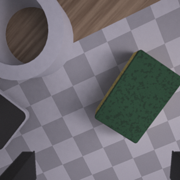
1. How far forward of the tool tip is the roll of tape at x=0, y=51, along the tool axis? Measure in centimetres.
About 8.6 centimetres
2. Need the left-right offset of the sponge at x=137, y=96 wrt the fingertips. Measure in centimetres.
Right: 4.3 centimetres
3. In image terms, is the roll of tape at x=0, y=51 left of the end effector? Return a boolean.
True
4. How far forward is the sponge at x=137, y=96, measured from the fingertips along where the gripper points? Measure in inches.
About 2.8 inches
